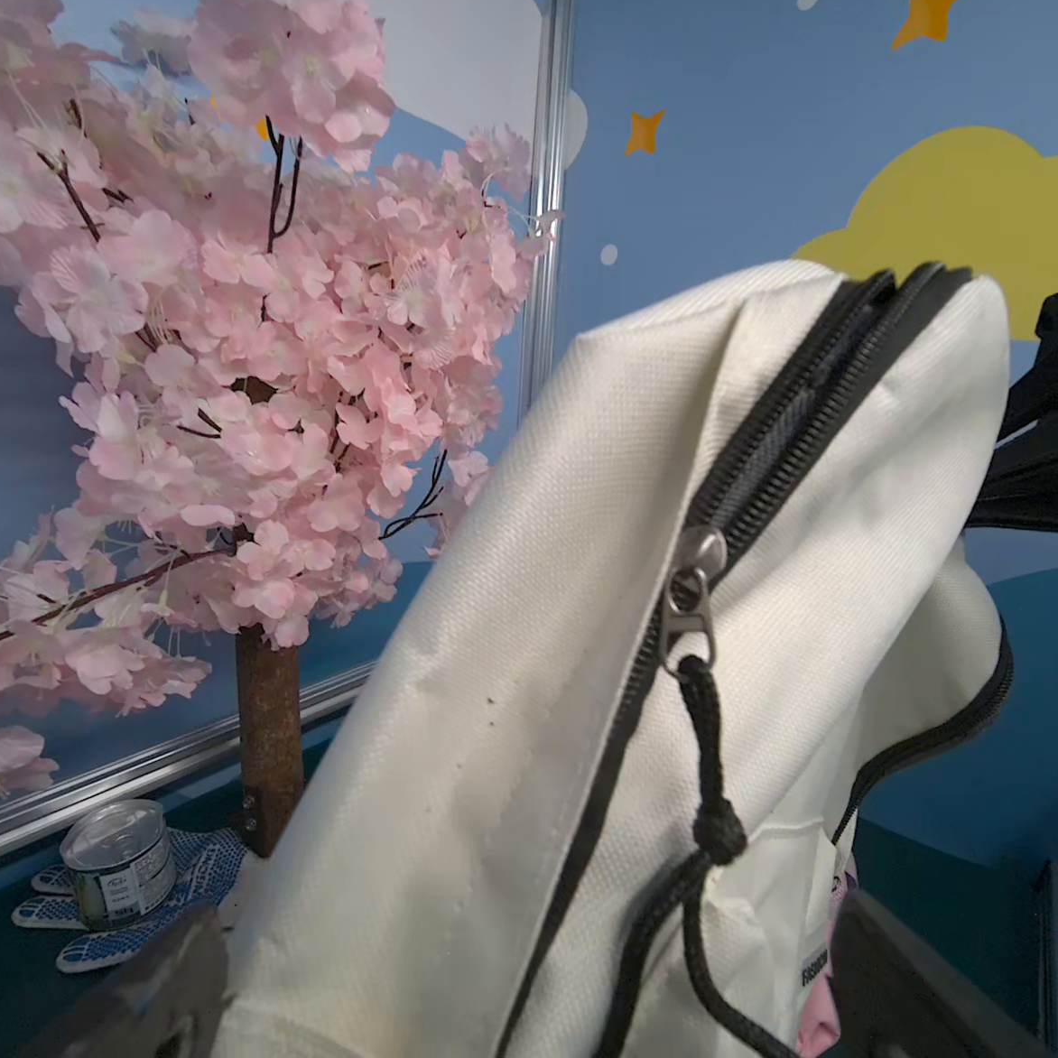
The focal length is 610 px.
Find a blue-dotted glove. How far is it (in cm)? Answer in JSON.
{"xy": [204, 852], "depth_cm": 52.0}
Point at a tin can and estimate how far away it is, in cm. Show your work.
Position in the image: (119, 864)
Opposite edges: (104, 806), (136, 921)
Size in the image = √((136 − 104)² + (921 − 806)²) = 119 px
Real size ≈ 8.9 cm
Depth = focal length × real size ÷ size in the image = 610 × 8.9 ÷ 119 = 45.6 cm
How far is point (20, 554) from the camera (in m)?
0.284
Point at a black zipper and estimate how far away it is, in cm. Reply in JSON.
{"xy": [877, 315], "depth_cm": 13.5}
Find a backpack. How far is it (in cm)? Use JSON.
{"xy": [782, 525], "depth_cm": 13.4}
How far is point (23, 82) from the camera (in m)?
0.243
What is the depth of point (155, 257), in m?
0.283
